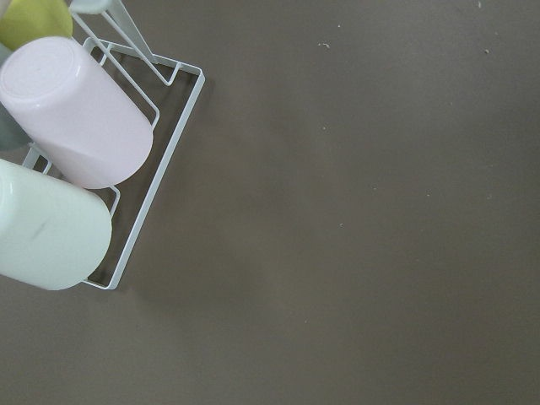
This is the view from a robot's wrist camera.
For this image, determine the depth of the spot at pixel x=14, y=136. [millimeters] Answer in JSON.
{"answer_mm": 295}
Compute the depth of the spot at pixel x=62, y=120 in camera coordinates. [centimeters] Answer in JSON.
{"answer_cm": 23.3}
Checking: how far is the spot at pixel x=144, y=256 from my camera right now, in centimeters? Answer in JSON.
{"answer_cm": 36.5}
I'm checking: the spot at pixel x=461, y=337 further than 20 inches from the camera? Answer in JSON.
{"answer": false}
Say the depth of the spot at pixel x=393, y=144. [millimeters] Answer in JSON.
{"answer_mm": 376}
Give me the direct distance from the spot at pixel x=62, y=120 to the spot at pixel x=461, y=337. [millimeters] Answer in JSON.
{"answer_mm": 344}
